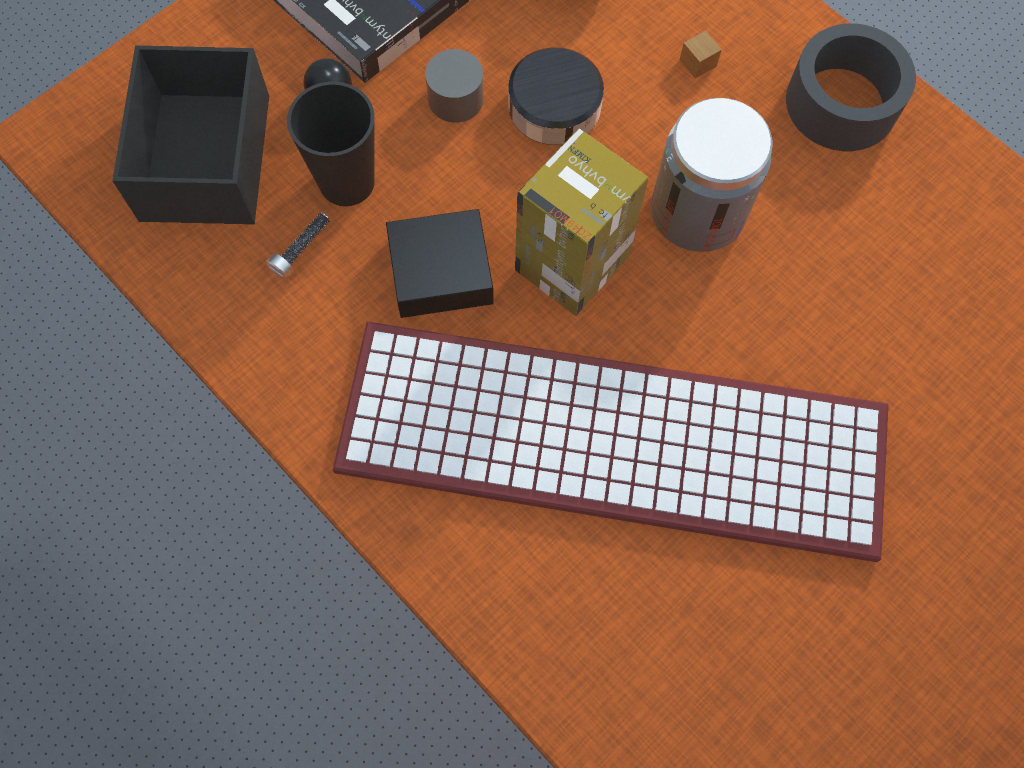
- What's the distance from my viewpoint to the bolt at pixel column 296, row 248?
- about 0.92m
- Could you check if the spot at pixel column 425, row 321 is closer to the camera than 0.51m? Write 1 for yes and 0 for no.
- 0
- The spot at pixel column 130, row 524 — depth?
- about 1.66m
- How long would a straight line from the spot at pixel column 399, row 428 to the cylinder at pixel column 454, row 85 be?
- about 0.31m
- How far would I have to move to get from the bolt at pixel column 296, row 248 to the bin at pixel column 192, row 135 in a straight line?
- about 0.16m
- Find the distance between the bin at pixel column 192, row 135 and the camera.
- about 0.97m
